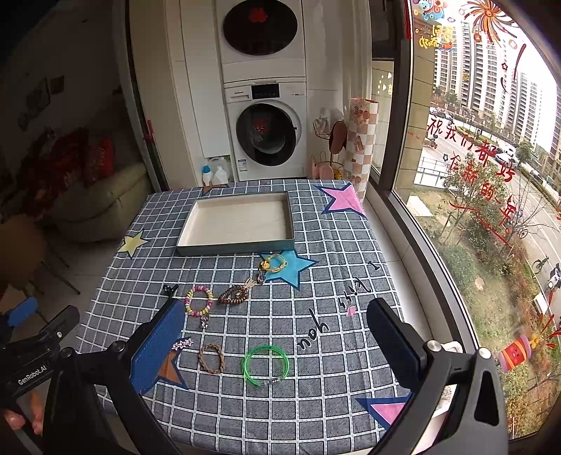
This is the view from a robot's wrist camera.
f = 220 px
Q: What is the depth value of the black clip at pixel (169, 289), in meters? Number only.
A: 0.430
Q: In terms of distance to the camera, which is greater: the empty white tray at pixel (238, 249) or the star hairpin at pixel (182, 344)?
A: empty white tray
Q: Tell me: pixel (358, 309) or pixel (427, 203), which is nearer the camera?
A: pixel (358, 309)
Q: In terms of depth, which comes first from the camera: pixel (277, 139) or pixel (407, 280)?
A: pixel (407, 280)
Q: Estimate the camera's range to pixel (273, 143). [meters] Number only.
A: 1.469
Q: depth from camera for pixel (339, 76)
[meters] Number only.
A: 1.205
